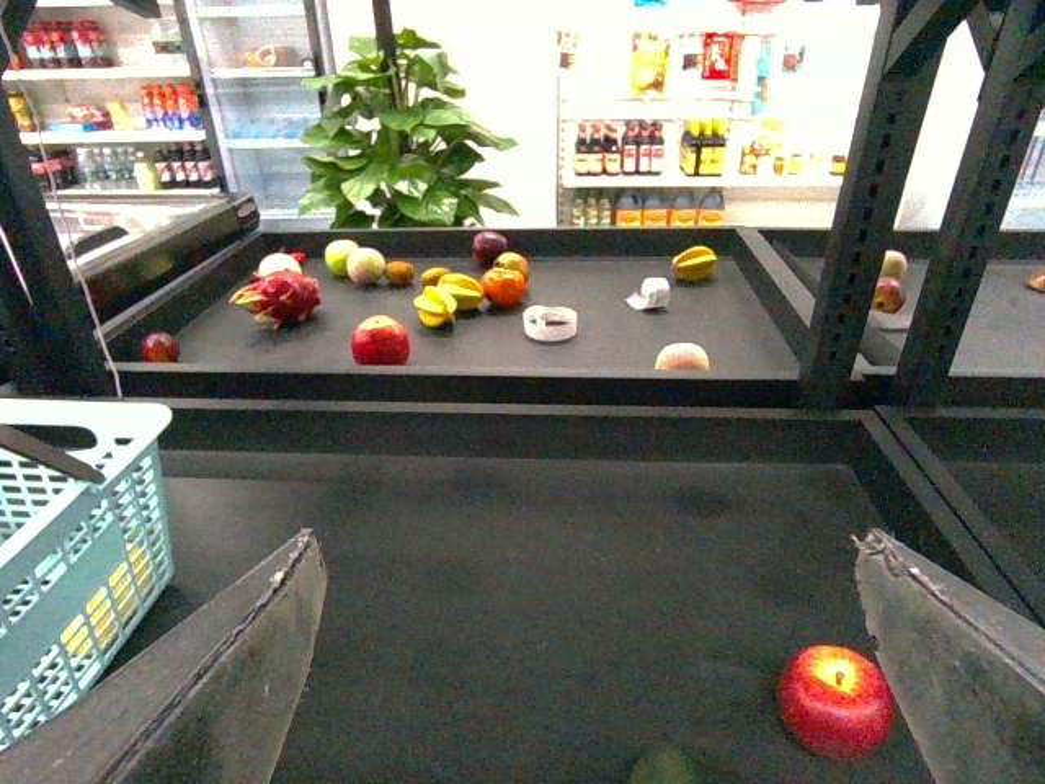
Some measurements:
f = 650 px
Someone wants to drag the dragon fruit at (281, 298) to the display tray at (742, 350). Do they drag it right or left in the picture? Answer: Right.
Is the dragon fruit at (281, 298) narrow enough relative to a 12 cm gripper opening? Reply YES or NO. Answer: YES.
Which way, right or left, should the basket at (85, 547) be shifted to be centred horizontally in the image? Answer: Right.
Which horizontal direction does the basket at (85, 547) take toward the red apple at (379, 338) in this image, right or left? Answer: Right.
